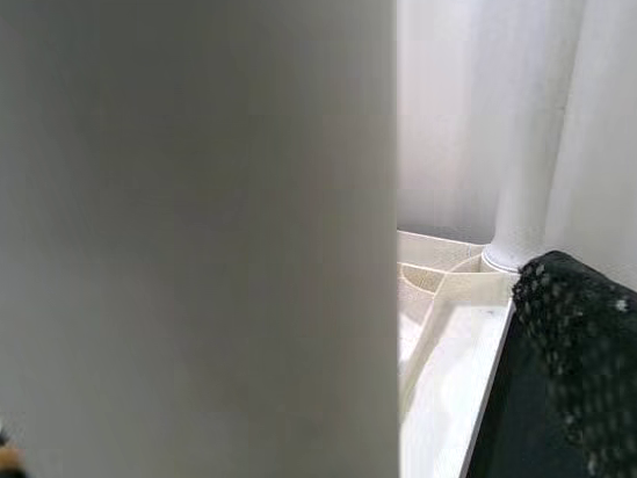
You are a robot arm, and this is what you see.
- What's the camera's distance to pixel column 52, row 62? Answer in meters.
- Somewhere near 0.062 m.
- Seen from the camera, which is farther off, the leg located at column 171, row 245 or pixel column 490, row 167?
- Farther: pixel column 490, row 167
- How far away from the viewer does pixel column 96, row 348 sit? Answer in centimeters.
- About 6.1 cm from the camera.
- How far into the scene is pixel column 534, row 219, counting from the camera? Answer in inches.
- About 15.9 in.
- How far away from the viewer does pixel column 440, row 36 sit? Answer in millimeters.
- 404 mm from the camera.
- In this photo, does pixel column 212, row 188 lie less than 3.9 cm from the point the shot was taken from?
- no
